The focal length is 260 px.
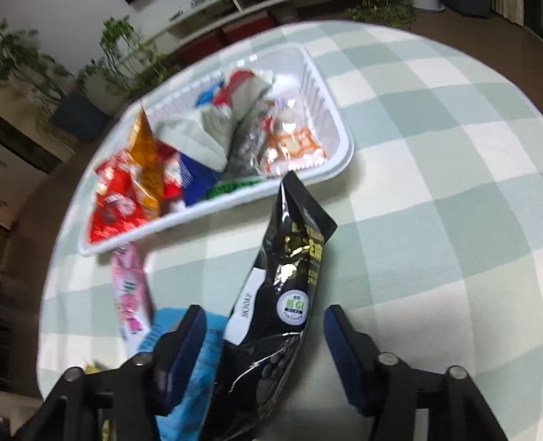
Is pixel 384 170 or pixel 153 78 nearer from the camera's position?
pixel 384 170

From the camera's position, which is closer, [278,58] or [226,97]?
[226,97]

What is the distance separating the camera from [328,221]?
12.8cm

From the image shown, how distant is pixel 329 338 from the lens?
0.333 feet

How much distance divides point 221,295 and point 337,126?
133mm

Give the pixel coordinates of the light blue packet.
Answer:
(180,434)

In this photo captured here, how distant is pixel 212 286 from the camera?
16.4 cm

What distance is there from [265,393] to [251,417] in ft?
0.05

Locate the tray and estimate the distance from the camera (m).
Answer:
(339, 161), 0.138 m

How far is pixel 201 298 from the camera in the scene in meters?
0.16

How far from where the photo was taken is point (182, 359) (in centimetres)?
7.5

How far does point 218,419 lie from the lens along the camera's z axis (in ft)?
0.28

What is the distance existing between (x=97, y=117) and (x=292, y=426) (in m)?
2.55

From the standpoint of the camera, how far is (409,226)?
0.433ft

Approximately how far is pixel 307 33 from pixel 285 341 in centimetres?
37.5

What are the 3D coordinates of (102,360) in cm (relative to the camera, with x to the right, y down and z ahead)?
(-16.4, 13.1, 17.5)

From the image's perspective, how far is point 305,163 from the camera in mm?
166

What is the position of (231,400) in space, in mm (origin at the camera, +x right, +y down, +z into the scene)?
(-17, 79, 89)

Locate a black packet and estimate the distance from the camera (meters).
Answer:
(288, 273), 0.109 meters

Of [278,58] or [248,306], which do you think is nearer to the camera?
[248,306]
